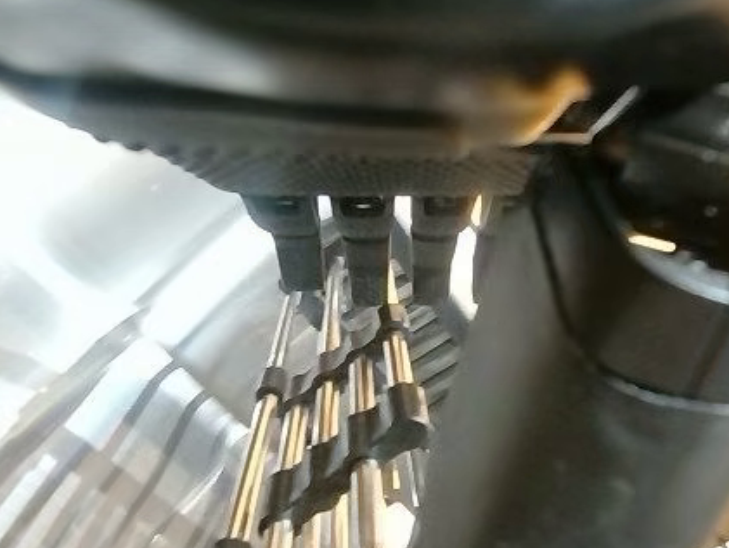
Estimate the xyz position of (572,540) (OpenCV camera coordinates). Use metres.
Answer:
(0.023, 0.030, 0.054)

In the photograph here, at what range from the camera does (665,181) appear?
5.4cm

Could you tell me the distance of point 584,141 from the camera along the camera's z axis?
0.06 m

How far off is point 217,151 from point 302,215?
0.180 feet

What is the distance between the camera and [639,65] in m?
0.05

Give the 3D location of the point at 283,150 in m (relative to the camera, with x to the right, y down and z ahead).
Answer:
(-0.010, -0.015, 0.069)

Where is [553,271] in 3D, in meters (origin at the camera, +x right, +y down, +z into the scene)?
(0.018, 0.000, 0.050)

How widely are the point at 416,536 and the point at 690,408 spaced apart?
0.149 feet

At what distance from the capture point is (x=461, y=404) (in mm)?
63

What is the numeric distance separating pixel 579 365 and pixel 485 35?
0.03 meters

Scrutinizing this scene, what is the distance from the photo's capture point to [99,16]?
55mm

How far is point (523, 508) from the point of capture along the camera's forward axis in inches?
2.19

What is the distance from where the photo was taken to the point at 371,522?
0.435 feet

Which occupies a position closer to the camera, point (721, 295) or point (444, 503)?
point (721, 295)

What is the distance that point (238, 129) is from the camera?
64 millimetres

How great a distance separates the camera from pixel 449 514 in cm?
6.4

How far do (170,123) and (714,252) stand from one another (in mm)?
63

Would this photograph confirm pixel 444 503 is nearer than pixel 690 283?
No

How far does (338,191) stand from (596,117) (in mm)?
47
